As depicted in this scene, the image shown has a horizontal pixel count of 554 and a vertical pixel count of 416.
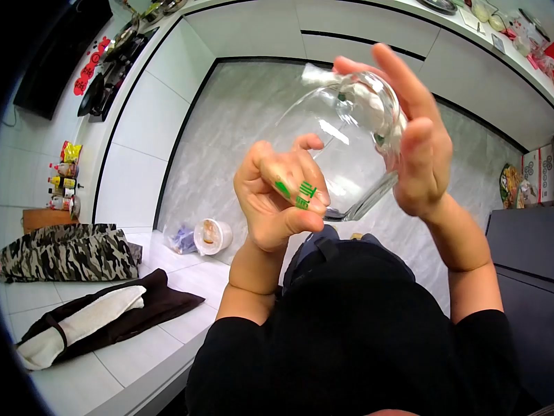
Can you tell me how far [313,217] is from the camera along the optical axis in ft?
0.463

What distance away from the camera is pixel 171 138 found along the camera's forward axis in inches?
60.30

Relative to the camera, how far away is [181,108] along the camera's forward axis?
4.849 feet

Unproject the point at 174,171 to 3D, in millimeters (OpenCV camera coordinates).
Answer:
(-892, -312, 1660)

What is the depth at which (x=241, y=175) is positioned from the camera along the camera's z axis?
169 millimetres

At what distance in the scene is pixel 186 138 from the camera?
1.683 meters

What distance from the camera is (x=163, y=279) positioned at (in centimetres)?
78.4

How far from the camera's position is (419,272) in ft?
3.752

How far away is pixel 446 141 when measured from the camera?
0.332 ft

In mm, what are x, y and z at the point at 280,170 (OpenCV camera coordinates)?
(2, -26, 146)

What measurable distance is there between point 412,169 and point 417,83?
0.184 feet

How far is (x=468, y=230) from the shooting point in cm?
17.4

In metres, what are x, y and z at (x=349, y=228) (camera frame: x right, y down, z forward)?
(0.450, 0.130, 1.270)
